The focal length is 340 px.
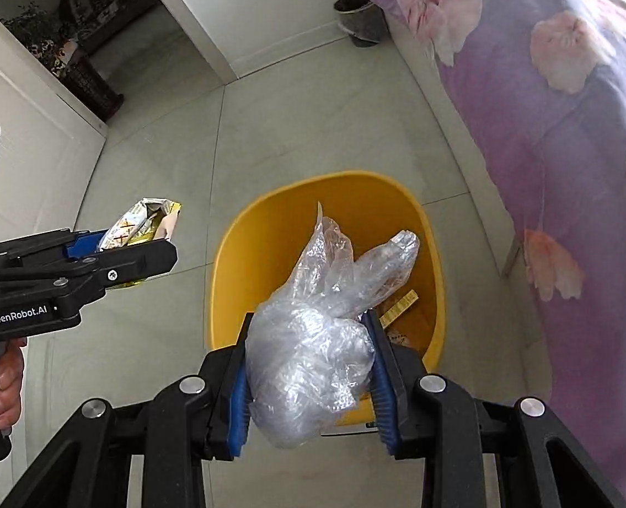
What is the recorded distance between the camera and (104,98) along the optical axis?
151.2 cm

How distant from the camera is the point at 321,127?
2.952 feet

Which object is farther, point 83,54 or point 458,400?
point 83,54

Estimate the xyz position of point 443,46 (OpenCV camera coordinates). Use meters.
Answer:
(0.143, -0.226, 0.301)

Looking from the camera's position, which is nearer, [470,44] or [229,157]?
[470,44]

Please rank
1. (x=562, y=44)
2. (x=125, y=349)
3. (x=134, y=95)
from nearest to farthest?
(x=562, y=44) → (x=125, y=349) → (x=134, y=95)

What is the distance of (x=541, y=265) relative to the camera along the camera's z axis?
0.208 m

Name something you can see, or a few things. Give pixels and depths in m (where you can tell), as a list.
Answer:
- crumpled clear plastic bag [316,358]
- wrapper [145,226]: 0.175 m

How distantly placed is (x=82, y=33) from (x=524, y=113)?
4747 millimetres

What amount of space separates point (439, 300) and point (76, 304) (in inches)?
8.88

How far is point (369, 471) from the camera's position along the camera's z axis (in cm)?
51.8

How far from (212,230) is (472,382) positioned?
2.376 ft

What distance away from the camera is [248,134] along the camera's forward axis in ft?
3.287

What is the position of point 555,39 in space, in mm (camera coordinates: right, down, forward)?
(185, -159, 168)

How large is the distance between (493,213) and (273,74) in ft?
3.089

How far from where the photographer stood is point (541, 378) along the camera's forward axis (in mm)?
422

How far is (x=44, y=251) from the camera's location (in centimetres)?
16.6

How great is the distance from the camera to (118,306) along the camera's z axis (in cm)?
91.8
